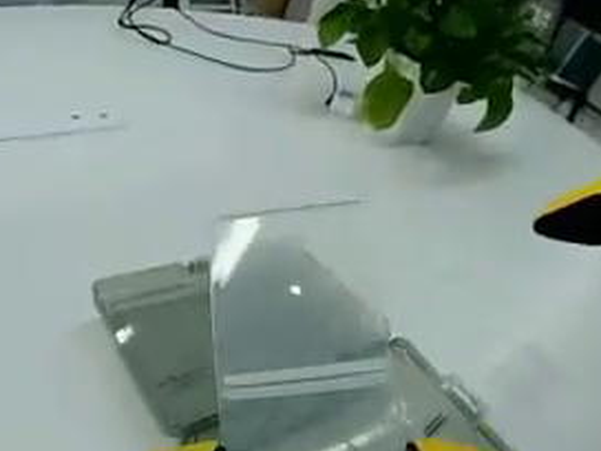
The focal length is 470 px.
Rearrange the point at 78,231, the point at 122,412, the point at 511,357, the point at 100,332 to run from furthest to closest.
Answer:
1. the point at 511,357
2. the point at 78,231
3. the point at 100,332
4. the point at 122,412

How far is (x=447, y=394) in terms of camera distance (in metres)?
0.263

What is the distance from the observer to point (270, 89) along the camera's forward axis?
71.9cm

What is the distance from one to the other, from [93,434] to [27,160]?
0.945 feet

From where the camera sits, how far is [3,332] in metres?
0.245

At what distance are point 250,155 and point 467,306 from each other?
0.285 metres

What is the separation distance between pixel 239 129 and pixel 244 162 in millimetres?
84

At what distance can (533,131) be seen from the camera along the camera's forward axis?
1149mm

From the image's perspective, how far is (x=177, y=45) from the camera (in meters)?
0.785

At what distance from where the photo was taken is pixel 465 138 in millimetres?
851

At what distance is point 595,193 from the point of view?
0.656 ft

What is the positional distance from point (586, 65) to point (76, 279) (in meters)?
2.045

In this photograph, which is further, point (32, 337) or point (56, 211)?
point (56, 211)

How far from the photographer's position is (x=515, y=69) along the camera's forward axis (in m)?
0.583

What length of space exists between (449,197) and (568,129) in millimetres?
1202

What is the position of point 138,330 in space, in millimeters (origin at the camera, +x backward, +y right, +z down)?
(-254, -94, 60)

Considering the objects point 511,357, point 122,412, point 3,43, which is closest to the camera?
point 122,412

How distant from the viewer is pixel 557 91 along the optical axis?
1.790 meters

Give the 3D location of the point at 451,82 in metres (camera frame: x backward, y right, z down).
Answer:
(-0.632, 0.219, -0.209)

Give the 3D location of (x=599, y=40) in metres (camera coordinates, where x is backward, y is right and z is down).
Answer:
(-1.553, 1.250, -0.790)

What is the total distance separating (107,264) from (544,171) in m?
0.869

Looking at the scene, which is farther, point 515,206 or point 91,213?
point 515,206

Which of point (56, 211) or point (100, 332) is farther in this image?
point (56, 211)
